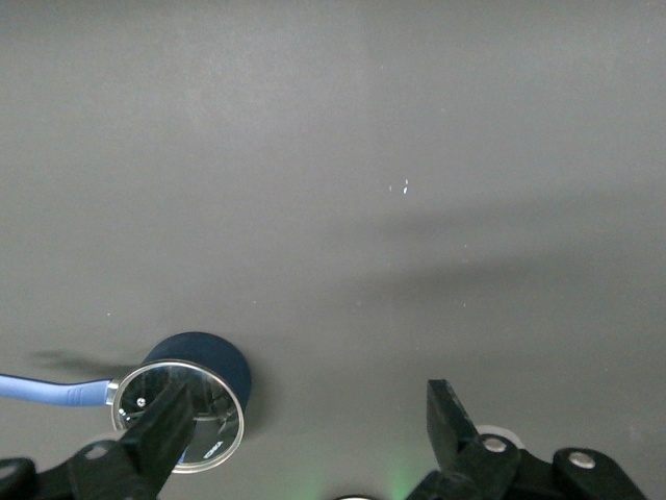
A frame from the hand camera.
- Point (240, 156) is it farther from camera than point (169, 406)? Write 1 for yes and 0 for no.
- 1
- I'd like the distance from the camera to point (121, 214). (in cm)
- 52.3 cm
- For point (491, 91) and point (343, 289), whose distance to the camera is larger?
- point (343, 289)
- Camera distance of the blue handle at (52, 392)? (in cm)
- 50.2 cm
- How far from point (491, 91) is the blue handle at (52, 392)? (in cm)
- 65.3 cm
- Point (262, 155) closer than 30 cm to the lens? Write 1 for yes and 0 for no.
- 0
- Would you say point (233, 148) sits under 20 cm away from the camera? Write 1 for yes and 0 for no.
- 0
